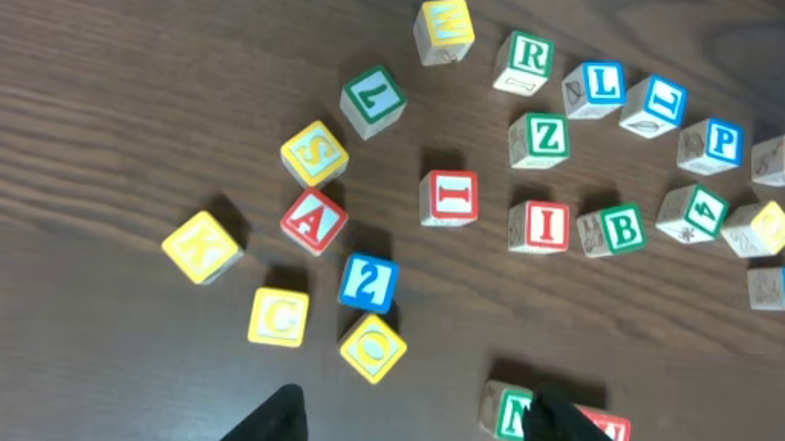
<question>Does the block @ (x=202, y=250) need to move down or up in the image so that it reaches the yellow cube @ (x=372, y=345)?</question>
<answer>down</answer>
<question>The block @ (x=202, y=250) narrower than 2.4cm?</question>
<answer>no</answer>
<question>Which way must the yellow cube @ (x=372, y=345) move to reach the block @ (x=202, y=250), left or right?</question>
<answer>left</answer>
